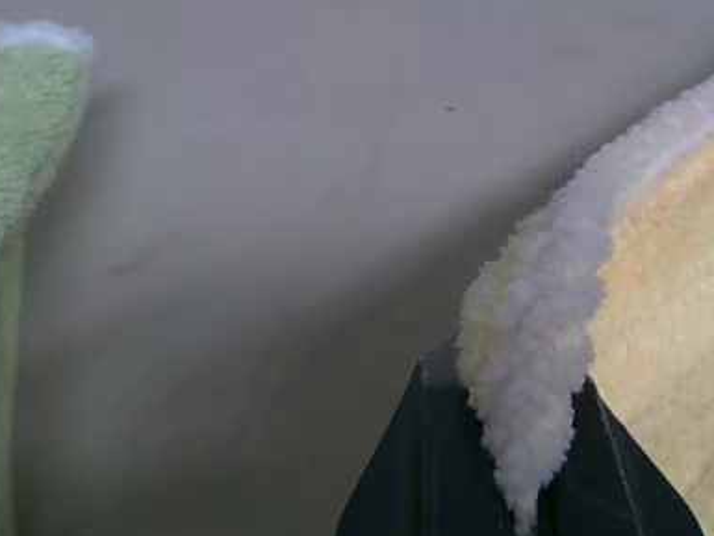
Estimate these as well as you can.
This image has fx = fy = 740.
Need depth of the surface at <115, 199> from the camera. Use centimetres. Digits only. 18.5
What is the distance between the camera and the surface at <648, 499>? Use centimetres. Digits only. 6.4
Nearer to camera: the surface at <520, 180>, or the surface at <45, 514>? surface at <45, 514>
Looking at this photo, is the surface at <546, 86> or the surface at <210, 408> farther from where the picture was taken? surface at <546, 86>
